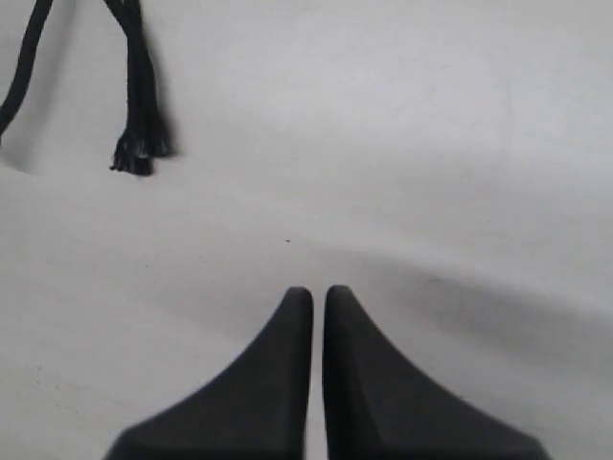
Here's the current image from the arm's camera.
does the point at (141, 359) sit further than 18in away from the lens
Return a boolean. false
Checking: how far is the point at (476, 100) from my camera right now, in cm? 20.0cm
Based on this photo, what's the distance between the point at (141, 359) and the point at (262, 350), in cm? 21.2cm
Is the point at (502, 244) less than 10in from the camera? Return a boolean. true
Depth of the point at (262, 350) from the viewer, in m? 0.084m
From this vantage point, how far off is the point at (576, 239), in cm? 19.8cm
